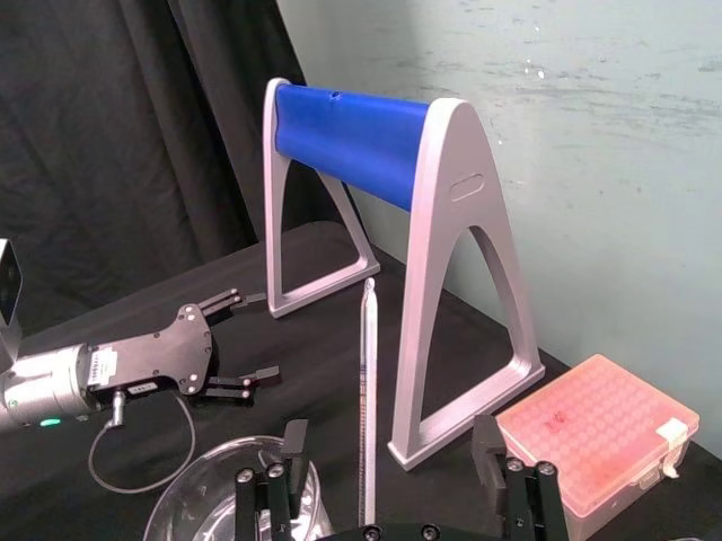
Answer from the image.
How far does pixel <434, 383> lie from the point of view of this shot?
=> About 446 millimetres.
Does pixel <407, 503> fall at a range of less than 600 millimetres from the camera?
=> Yes.
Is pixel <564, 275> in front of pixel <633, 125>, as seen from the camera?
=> No.
